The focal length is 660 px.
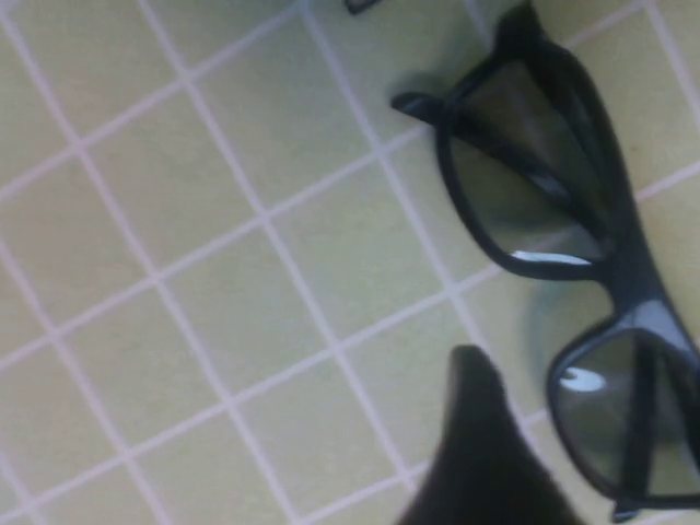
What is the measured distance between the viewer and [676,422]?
7.53 inches

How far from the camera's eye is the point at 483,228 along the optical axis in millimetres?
190

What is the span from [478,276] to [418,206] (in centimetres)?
2.7

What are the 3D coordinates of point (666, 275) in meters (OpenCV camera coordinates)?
(0.091, 0.000, 0.189)

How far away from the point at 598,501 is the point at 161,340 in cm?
14.4

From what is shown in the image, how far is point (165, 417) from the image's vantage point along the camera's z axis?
0.213 metres

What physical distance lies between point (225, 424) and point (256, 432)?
10mm

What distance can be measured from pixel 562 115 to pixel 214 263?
0.108m

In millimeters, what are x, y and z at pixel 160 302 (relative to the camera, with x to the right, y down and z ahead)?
(-58, 8, 205)

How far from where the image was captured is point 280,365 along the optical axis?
206 millimetres

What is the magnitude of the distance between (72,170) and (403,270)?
0.103 metres

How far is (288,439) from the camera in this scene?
211 millimetres

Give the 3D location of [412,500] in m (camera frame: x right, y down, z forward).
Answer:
(0.006, 0.020, 0.060)

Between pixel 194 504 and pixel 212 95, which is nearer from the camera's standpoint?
pixel 212 95

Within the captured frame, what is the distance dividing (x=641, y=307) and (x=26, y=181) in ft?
0.590

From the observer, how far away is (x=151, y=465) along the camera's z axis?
21.7 cm

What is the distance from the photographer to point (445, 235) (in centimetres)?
19.2

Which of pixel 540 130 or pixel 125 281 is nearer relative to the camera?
pixel 540 130

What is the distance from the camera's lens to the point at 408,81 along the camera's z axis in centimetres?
18.4

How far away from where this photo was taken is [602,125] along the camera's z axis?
17.4 centimetres
